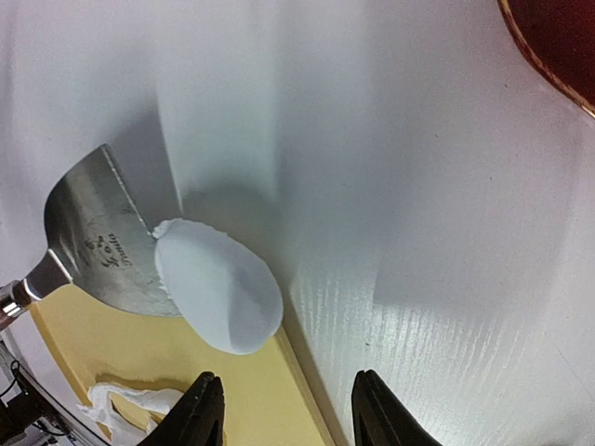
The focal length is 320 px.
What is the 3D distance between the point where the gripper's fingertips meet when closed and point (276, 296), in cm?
3.2

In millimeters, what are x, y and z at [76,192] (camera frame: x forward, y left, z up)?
(118, 94, 14)

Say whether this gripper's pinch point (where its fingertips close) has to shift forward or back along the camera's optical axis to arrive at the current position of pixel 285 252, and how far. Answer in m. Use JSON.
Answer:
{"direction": "forward", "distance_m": 0.029}

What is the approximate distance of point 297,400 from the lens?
0.144 metres

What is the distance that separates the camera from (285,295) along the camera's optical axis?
0.129 m

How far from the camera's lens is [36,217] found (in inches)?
8.24

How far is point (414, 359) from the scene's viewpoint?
0.115m

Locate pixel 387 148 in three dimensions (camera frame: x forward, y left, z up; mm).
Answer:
(98, -31, 24)

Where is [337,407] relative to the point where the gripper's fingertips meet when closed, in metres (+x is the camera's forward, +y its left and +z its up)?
(0.044, -0.020, -0.038)

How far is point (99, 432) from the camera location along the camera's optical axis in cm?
33.5

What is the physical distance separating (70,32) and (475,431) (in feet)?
1.025

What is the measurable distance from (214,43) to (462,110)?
9.3cm

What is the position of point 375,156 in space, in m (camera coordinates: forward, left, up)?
(0.100, -0.027, 0.022)

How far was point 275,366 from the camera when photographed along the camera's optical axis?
0.142 meters

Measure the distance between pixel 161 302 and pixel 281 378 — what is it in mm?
69

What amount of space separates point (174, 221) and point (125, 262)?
1.59 inches

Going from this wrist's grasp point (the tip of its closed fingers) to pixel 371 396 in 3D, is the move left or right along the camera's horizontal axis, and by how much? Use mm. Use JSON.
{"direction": "right", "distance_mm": 20}

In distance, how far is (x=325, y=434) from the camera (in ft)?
0.474

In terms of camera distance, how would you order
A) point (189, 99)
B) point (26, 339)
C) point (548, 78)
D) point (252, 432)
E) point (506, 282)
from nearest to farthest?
point (548, 78) < point (506, 282) < point (189, 99) < point (252, 432) < point (26, 339)

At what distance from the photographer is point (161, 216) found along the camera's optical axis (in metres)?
0.145

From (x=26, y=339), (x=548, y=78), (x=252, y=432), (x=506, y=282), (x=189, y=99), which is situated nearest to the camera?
(x=548, y=78)

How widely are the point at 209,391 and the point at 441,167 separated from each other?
95 mm

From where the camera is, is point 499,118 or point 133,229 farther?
point 133,229

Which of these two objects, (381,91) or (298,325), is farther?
(298,325)

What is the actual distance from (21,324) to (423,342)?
0.511 m

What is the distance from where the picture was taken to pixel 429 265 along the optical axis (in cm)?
10.3

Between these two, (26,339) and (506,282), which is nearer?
(506,282)
